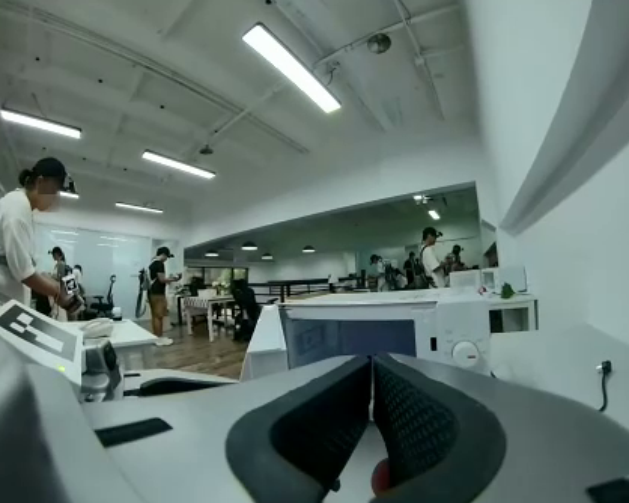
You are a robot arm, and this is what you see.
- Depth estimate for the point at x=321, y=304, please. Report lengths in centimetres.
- The point at x=321, y=304 sits about 46.3cm away.
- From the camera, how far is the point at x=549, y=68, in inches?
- Around 11.6in.
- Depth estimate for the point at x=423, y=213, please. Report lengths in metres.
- I'd estimate 4.259m.
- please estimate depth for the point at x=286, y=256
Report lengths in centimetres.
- Roughly 539.6cm from the viewpoint.
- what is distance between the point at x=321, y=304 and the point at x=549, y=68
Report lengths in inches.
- Somewhere around 34.9in.
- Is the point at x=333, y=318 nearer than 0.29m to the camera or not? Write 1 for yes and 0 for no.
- 0
